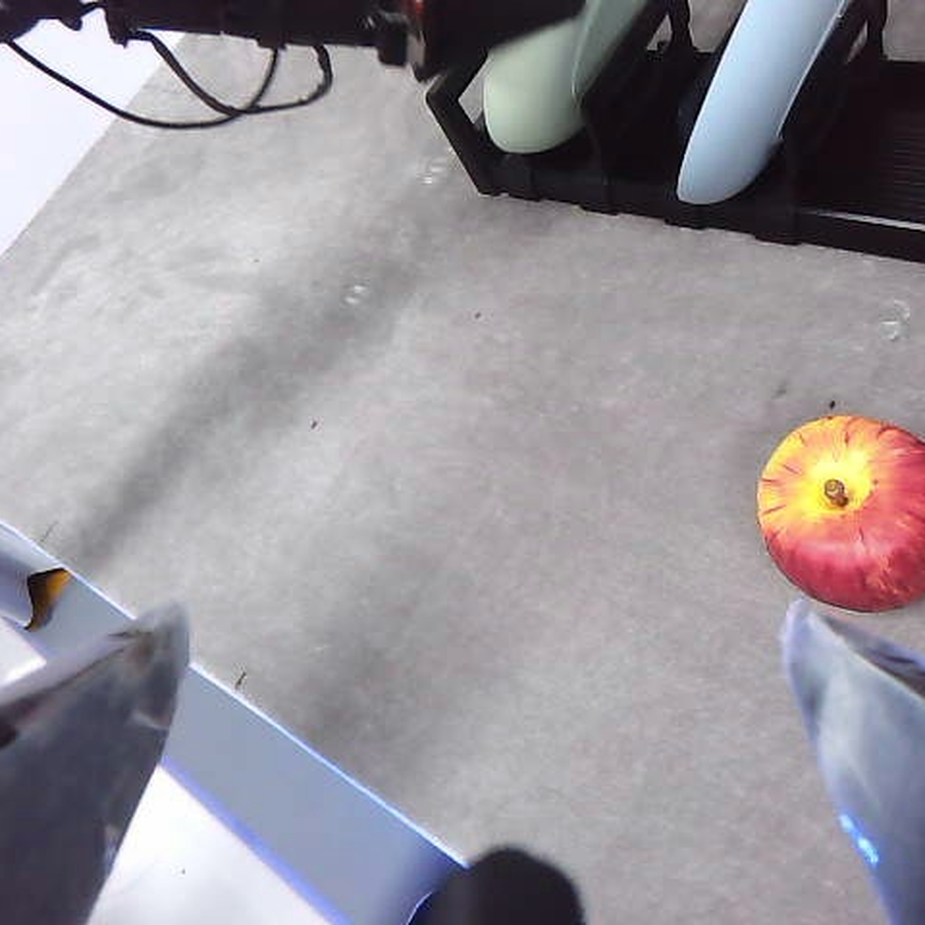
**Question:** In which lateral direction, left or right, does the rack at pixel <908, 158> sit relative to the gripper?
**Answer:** Easy: right.

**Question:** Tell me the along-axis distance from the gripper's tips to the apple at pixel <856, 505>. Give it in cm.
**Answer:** Around 17.2 cm forward.

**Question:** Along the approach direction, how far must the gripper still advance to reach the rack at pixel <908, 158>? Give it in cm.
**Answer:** 35.3 cm from the fingertips.

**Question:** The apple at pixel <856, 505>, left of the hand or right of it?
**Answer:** Right, no doubt.

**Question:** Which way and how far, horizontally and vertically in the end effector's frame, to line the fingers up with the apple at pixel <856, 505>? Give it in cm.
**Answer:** You'd move 13.2 cm right and 5.7 cm down.

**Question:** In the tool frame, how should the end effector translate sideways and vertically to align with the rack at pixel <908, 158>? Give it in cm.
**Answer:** Move the gripper 21.2 cm right and 5.4 cm up.

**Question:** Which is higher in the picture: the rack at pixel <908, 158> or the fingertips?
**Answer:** The rack at pixel <908, 158> is higher in the picture.

